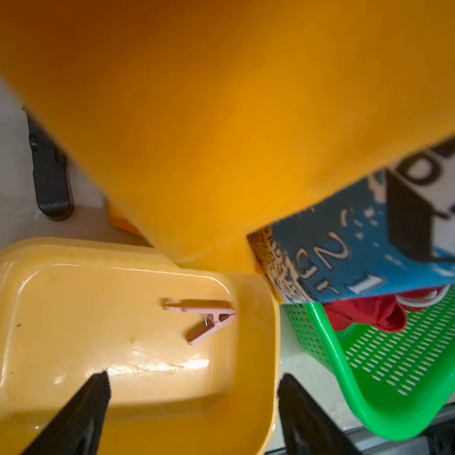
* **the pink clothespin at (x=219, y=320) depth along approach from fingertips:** 12.2cm
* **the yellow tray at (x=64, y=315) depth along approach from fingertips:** 10.4cm
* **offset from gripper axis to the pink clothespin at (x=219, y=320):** right 2.4cm and down 11.0cm
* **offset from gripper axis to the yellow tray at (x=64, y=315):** left 11.6cm and down 8.4cm
